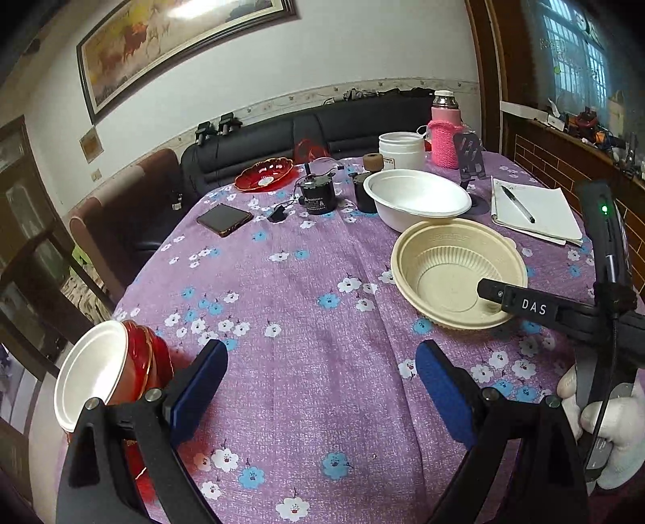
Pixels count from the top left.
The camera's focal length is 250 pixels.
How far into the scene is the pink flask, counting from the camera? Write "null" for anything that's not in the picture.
The range from the camera to the pink flask is 427 millimetres.
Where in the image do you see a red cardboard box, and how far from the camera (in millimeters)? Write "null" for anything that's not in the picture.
null
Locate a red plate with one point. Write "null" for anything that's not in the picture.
[264, 174]
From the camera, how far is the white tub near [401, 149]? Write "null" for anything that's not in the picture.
The depth at the white tub near [401, 149] is 360 millimetres.
